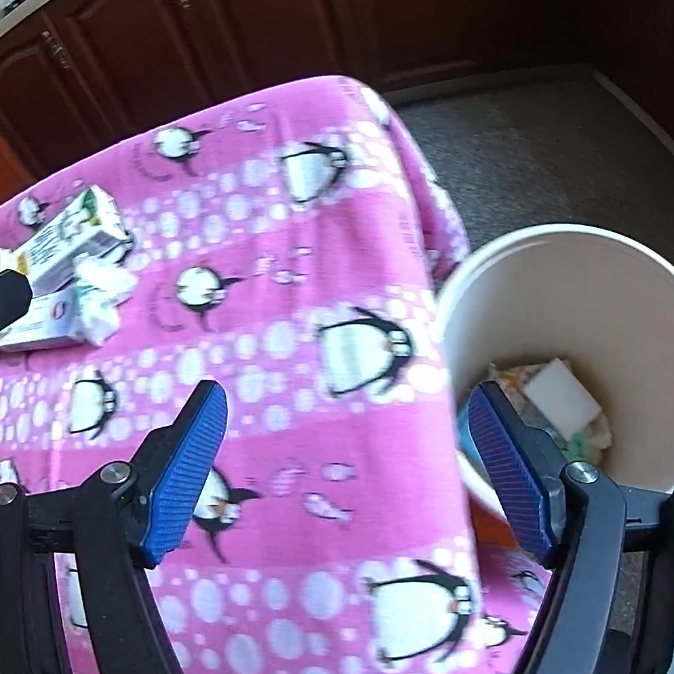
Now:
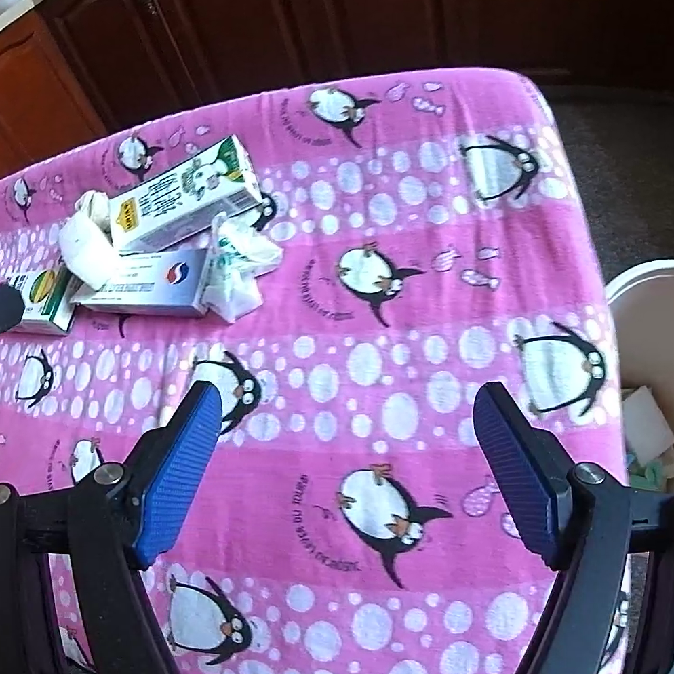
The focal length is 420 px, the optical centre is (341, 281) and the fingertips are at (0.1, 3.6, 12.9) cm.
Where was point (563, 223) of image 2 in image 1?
[370, 211]
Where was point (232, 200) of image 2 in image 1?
[95, 241]
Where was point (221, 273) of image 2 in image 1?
[80, 305]
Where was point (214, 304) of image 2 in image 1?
[82, 332]
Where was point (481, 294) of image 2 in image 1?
[289, 291]
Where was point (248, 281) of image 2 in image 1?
[108, 309]
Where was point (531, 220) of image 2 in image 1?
[341, 213]
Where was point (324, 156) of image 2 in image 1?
[168, 190]
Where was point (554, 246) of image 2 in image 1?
[359, 234]
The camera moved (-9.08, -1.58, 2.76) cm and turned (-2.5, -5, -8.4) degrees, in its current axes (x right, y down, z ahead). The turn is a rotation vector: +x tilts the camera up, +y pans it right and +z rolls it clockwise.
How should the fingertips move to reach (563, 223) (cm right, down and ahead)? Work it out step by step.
In image 1: (370, 211)
Lens distortion: too large to triangulate
Depth by eye ≈ 23.8 cm
Right of the camera ≈ 14.2 cm
Down from the camera ≈ -3.7 cm
From the fingertips = (right, down, depth) - fingertips = (14.2, -3.7, 23.8) - (0.1, 3.6, 12.9) = (14.1, -7.3, 10.9) cm
Between the fingers? no
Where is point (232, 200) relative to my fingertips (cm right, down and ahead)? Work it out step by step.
In image 1: (95, 241)
Lens distortion: too large to triangulate
Depth by eye ≈ 29.0 cm
Right of the camera ≈ -7.8 cm
Down from the camera ≈ -5.8 cm
From the fingertips = (right, down, depth) - fingertips = (-7.8, -5.8, 29.0) - (0.1, 3.6, 12.9) = (-7.9, -9.4, 16.1) cm
Between the fingers? no
